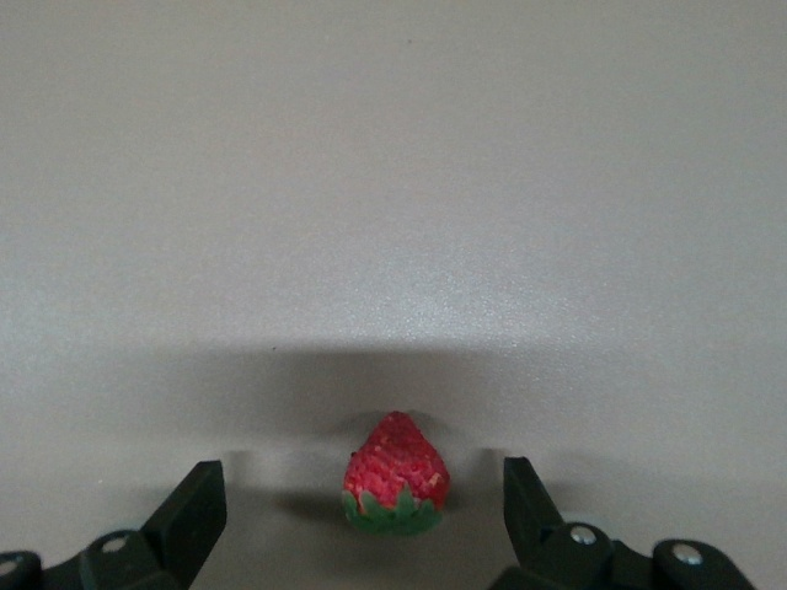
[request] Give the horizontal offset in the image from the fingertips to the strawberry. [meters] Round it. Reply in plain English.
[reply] About 0.01 m right, I think.
